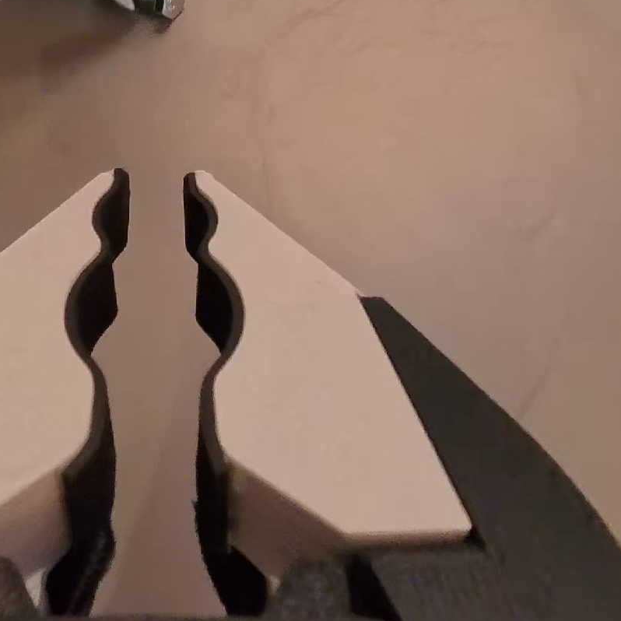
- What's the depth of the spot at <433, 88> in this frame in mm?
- 265 mm
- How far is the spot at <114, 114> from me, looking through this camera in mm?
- 247 mm
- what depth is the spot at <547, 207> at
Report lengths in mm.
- 254 mm
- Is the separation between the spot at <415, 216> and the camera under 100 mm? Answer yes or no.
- no
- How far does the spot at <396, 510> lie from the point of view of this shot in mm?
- 73 mm
